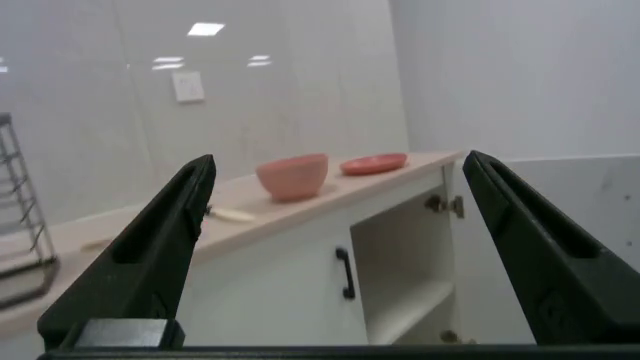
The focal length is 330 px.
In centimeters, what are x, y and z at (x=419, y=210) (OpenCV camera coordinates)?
(29.0, 7.5, 92.8)

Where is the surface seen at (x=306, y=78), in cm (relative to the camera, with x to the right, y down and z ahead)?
(-4.4, -41.6, 127.9)

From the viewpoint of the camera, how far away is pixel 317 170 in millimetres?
631

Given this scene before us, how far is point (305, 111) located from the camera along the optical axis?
132.7 centimetres

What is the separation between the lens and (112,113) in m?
0.894

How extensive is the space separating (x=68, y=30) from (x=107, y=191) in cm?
42.3

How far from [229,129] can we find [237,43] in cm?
30.5

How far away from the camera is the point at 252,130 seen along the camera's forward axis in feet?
3.892

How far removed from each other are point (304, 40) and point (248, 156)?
0.494 meters

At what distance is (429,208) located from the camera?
0.907 metres

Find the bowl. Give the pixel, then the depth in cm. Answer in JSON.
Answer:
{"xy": [293, 175], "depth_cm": 60.0}

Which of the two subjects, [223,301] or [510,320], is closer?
[223,301]

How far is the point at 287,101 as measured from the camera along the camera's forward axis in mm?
1284

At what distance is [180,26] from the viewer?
39.66 inches

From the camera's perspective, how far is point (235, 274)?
1.639 ft

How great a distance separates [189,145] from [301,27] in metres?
0.610

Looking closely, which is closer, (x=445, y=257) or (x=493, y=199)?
(x=493, y=199)

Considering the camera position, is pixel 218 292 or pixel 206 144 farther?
pixel 206 144
